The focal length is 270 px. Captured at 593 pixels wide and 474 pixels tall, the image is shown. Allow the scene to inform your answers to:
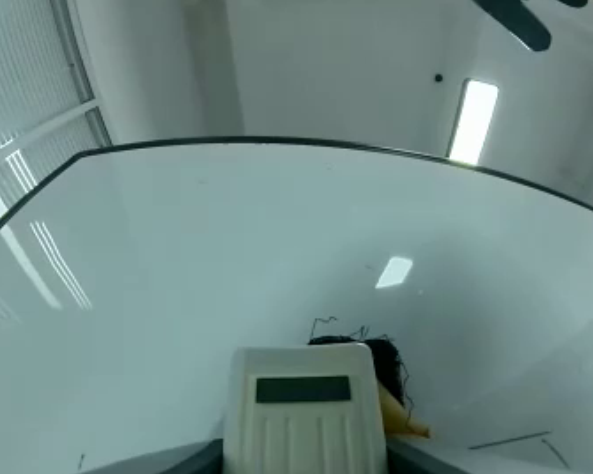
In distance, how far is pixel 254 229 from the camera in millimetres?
206

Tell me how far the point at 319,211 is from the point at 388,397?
0.525 feet

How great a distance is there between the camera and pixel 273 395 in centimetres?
8.7

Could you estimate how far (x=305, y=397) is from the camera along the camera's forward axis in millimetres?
87

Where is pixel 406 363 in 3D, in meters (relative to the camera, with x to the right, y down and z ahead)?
(0.060, 0.065, 0.124)

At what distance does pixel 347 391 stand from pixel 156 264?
0.491 feet

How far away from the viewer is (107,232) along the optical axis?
0.659 ft

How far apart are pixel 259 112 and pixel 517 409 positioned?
2.03 metres

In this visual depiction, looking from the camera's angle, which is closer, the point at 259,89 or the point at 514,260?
the point at 514,260

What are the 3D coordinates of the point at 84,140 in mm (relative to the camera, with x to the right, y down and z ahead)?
(-730, -383, 816)

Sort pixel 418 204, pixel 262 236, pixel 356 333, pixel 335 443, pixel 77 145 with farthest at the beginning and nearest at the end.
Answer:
pixel 77 145 → pixel 418 204 → pixel 262 236 → pixel 356 333 → pixel 335 443

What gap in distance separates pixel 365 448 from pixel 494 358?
0.351 ft

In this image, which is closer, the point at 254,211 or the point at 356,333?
the point at 356,333

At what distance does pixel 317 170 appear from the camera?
0.30m

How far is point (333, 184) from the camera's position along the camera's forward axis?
0.27m

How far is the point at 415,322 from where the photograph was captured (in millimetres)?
146

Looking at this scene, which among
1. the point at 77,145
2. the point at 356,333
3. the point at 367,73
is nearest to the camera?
the point at 356,333

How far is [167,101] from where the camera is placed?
1418mm

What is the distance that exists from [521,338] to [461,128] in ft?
5.45

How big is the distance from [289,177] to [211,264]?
140 mm

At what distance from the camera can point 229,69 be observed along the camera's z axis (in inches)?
66.41

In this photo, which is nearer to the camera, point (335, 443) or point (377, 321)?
point (335, 443)

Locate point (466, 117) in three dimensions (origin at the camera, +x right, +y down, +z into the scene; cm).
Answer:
(93.3, -72.1, 138.1)
